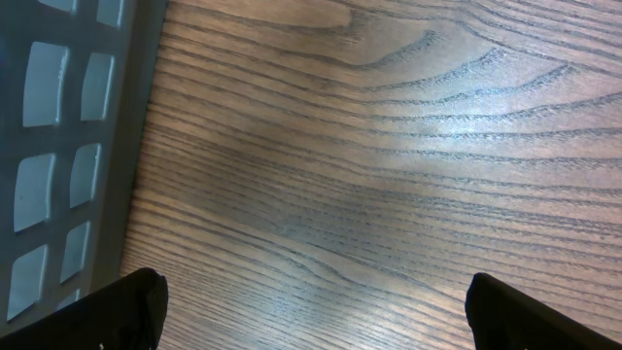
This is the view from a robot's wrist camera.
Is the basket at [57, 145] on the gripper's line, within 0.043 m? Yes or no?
no

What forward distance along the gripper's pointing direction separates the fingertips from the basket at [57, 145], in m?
0.031 m

